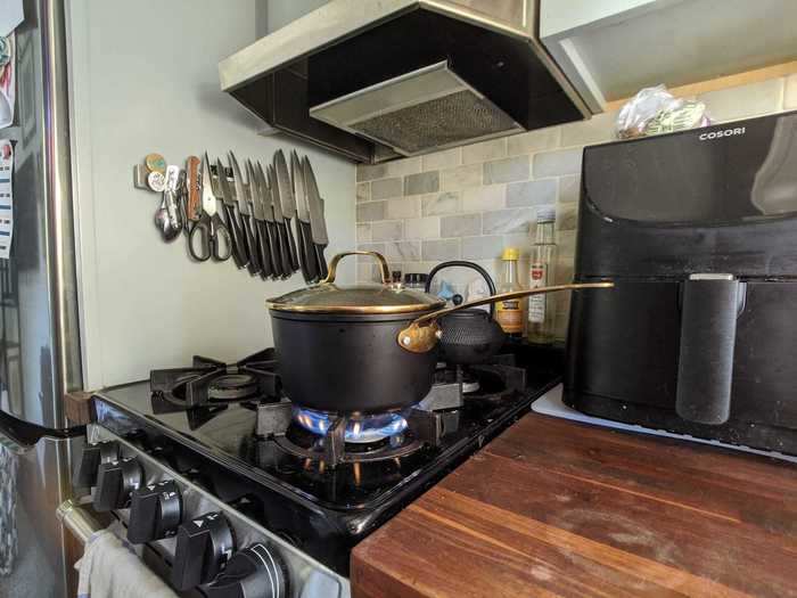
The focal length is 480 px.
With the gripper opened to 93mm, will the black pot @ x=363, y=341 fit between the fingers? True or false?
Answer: False
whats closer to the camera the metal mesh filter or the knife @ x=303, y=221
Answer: The metal mesh filter
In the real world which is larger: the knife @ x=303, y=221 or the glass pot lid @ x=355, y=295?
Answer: The knife
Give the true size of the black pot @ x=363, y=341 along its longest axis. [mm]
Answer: About 378mm
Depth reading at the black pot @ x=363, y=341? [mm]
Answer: About 535mm
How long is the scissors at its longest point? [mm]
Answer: About 208mm
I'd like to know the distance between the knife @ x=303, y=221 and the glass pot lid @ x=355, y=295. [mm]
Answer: About 568mm
